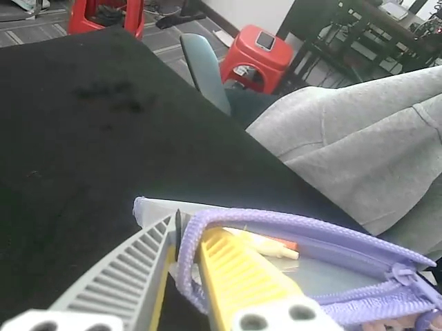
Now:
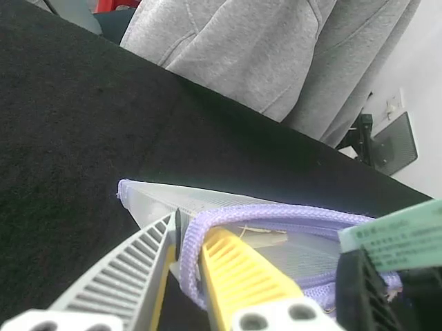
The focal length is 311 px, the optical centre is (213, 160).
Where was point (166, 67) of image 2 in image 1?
[285, 161]
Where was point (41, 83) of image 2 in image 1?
[187, 152]
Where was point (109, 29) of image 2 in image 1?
[239, 113]
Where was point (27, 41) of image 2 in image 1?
[184, 115]
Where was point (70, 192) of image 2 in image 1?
hidden
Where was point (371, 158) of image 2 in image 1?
out of view
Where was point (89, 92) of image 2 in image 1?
[220, 169]
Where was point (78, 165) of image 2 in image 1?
hidden
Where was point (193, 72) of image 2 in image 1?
[309, 173]
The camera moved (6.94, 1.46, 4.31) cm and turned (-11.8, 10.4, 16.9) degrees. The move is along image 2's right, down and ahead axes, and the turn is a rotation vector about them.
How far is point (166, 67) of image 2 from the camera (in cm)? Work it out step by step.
Same point in image 1: (285, 161)
Lens distortion: small
Without the rotation = (285, 161) rotated by (11.8, -10.4, -16.9) degrees = (217, 85)
Parallax in x = 217 - 166 = 51 px
Pixels from centre = 217 - 213 = 4 px
Depth = (focal length * move right - pixels from centre * move ahead) / parallax = (311 * 6.94 - 4 * 4.31) / 51 = (2158.34 - 17.24) / 51 = 2141.1 / 51 = 42.0 cm
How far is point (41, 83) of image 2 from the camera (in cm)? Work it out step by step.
Same point in image 1: (187, 152)
Lens distortion: small
Without the rotation = (187, 152) rotated by (11.8, -10.4, -16.9) degrees = (117, 103)
Parallax in x = 117 - 41 = 76 px
Pixels from centre = 117 - 213 = -96 px
Depth = (focal length * move right - pixels from centre * move ahead) / parallax = (311 * 6.94 - (-96) * 4.31) / 76 = (2158.34 - (-413.76)) / 76 = 2572.1 / 76 = 33.8 cm
